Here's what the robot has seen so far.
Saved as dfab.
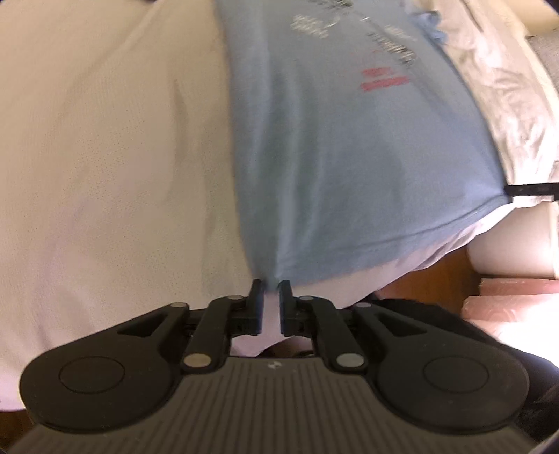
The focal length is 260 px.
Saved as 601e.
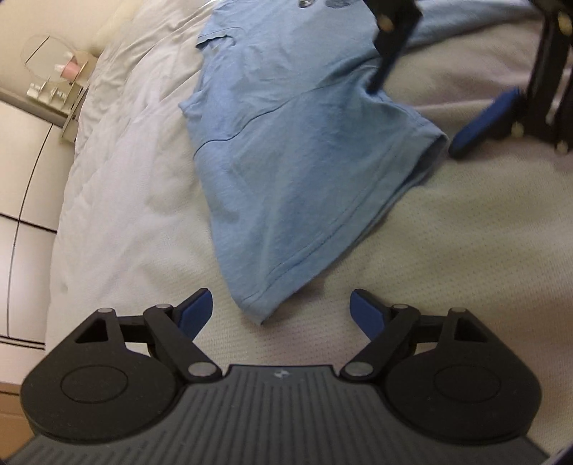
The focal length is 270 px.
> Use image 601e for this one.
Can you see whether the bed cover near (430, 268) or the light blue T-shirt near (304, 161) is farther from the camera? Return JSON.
{"estimate": "light blue T-shirt"}
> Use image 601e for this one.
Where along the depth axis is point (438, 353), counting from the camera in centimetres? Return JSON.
{"estimate_cm": 6.1}
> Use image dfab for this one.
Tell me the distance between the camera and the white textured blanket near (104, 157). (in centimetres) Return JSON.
{"estimate_cm": 16.1}
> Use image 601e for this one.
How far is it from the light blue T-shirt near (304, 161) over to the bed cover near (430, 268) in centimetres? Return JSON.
{"estimate_cm": 9.7}
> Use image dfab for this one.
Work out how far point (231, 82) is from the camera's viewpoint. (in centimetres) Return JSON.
{"estimate_cm": 19.9}
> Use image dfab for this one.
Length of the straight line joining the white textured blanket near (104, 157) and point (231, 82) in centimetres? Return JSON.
{"estimate_cm": 12.1}
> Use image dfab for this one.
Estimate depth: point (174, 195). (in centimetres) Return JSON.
{"estimate_cm": 17.5}
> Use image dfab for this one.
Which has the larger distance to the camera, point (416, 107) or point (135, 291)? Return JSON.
{"estimate": "point (416, 107)"}
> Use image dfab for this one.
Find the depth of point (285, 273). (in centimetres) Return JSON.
{"estimate_cm": 18.0}
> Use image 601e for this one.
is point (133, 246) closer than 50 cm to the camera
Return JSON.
{"estimate": true}
